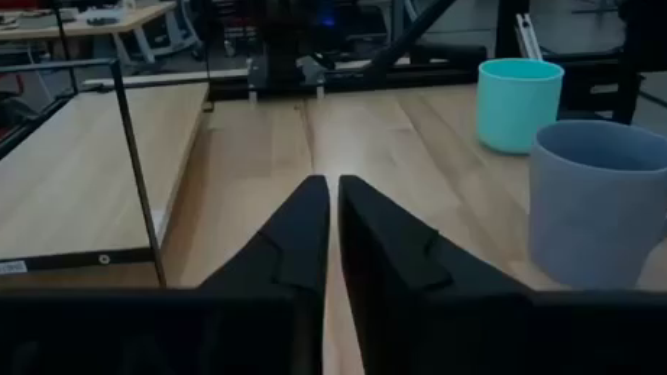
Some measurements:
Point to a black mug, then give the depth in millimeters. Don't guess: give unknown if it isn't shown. unknown
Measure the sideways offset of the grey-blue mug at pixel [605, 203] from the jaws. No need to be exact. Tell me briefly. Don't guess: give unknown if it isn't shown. About 186 mm right.
